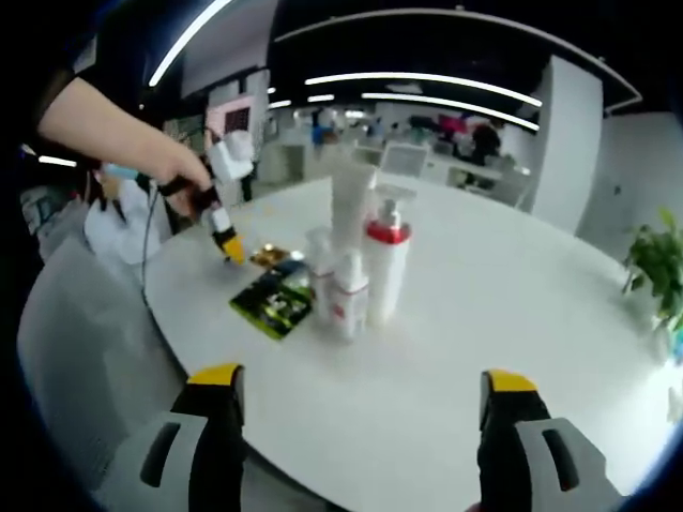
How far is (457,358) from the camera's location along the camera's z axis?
0.225 m

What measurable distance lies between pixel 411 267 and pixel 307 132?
10.250 feet

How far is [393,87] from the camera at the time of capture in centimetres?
348.5

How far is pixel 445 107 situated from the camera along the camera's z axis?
10.973ft

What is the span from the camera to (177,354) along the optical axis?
21.4 centimetres

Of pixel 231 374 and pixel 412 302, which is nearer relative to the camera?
pixel 231 374

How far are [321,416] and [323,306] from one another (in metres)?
0.118

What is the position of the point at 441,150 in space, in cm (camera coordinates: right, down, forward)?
(181.4, -198.1, 359.1)

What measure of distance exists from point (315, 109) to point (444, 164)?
120.12 inches

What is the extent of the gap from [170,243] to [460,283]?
66.1 cm

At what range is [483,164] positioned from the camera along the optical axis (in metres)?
2.714

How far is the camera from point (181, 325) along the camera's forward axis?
0.837 ft

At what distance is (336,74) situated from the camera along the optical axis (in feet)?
11.611

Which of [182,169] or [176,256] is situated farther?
[176,256]

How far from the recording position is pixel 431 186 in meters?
0.941

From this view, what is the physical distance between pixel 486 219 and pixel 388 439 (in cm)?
72.4

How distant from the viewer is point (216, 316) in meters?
0.277

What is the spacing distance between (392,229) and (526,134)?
4916mm

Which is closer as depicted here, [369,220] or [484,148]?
[369,220]

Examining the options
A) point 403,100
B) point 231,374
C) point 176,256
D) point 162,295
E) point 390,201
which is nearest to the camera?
point 231,374

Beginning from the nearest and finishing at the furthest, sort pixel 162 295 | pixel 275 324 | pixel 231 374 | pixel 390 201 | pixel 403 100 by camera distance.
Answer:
1. pixel 231 374
2. pixel 390 201
3. pixel 275 324
4. pixel 162 295
5. pixel 403 100

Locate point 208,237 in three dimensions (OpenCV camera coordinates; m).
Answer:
(-0.326, -0.049, 0.487)

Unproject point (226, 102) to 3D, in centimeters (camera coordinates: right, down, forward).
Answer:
(-43.7, -57.6, 62.3)
